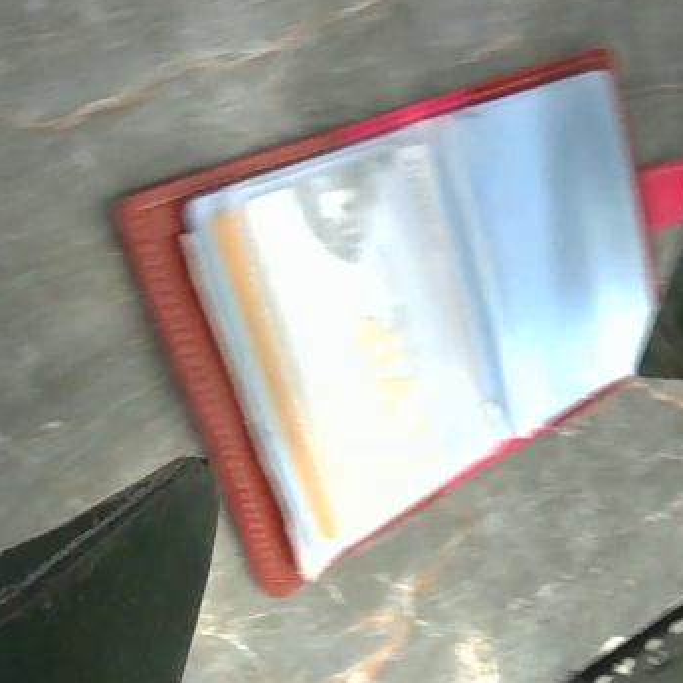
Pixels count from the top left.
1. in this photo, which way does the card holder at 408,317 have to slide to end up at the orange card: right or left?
Left
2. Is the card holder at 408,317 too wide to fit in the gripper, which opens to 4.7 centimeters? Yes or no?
Yes
